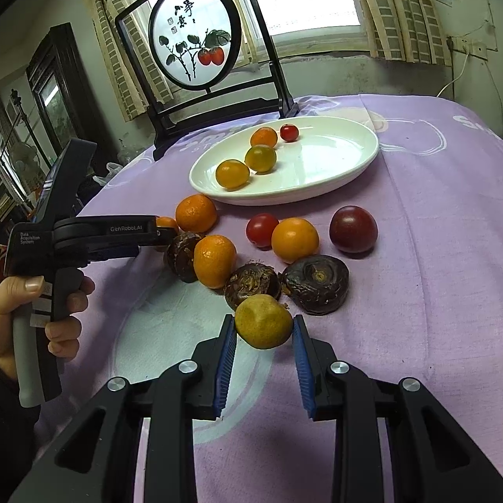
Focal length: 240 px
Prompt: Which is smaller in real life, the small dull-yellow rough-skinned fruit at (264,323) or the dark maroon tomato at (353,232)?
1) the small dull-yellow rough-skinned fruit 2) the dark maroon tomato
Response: 1

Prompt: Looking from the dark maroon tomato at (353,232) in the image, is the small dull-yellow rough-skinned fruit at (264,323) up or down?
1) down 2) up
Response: 1

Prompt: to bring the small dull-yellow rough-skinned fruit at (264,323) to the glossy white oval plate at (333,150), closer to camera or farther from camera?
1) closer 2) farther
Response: 2

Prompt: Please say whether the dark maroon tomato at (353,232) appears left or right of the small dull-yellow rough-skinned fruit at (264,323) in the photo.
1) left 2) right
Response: 2

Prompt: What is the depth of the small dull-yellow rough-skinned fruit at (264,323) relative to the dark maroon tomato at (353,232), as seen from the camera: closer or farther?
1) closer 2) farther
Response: 1

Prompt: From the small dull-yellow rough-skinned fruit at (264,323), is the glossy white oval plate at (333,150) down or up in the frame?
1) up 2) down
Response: 1

